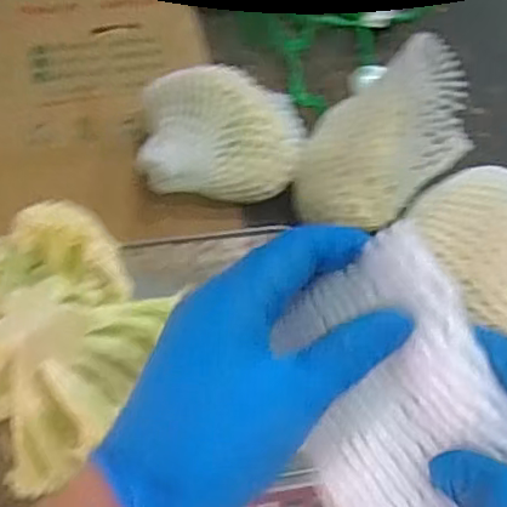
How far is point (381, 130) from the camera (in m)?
0.653
